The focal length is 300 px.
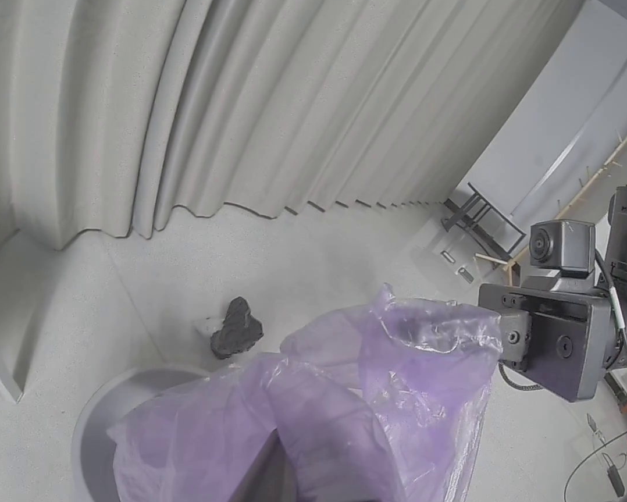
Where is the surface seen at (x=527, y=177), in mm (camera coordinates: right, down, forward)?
(1909, -673, 2352)

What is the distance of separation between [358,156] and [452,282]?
0.917 m

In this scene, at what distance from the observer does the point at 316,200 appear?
136.7 centimetres

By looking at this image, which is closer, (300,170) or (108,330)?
(108,330)

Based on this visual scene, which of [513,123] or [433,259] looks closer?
[433,259]

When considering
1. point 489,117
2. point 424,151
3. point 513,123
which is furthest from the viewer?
point 513,123

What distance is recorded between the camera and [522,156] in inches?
92.65

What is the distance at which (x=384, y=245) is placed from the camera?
5.041 feet

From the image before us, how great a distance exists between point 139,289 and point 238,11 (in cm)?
68.3

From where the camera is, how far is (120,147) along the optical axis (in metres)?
0.570

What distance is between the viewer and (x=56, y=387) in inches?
16.12

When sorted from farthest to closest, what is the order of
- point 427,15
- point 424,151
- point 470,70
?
point 424,151 → point 470,70 → point 427,15

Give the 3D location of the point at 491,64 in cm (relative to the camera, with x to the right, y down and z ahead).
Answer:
(101.3, -106.4, 142.6)

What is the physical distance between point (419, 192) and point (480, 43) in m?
1.138

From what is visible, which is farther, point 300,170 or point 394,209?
point 394,209

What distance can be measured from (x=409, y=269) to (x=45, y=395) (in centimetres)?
147.9

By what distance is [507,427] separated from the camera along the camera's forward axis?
3.057 feet

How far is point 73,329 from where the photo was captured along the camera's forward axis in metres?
0.512

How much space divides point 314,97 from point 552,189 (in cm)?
250.9

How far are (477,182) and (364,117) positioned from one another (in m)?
2.029

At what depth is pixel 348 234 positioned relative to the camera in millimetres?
1427

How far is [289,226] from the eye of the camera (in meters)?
1.232

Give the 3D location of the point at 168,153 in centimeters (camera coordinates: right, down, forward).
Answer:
(-35.2, -24.5, 67.9)
